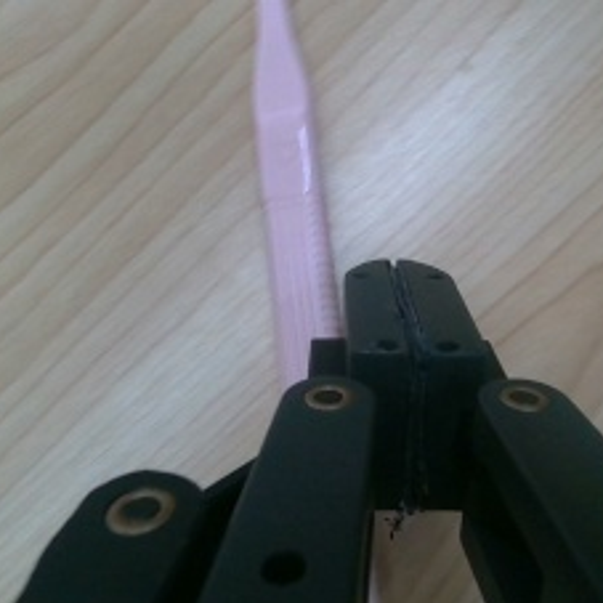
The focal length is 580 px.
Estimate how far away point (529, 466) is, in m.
0.06
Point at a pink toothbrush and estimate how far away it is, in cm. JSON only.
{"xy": [304, 285], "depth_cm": 11.5}
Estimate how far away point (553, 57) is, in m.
0.13
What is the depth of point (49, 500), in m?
0.11
